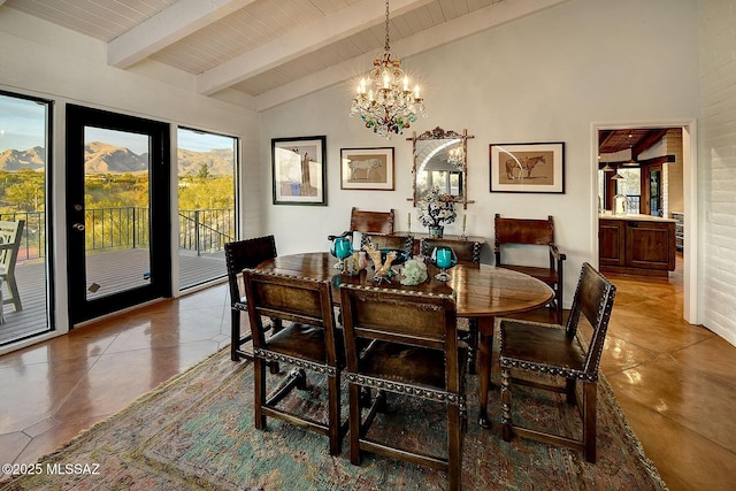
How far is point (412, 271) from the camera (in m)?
2.15
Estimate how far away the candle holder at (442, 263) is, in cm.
227.5
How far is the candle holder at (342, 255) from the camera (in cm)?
251.6
